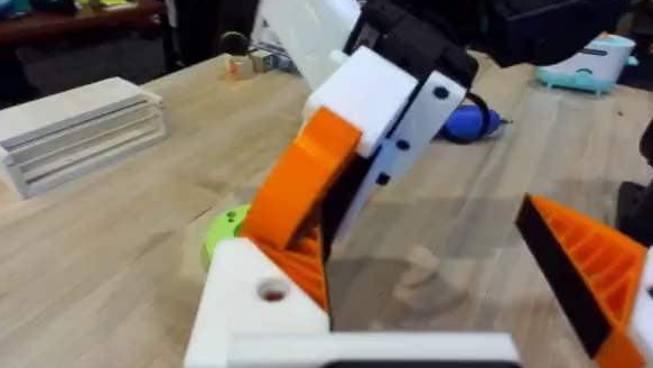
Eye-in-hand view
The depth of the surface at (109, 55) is 307.9 centimetres.
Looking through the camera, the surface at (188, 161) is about 50.5 centimetres away.
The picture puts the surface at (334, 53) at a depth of 23.7 centimetres.
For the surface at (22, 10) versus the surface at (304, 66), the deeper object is the surface at (22, 10).
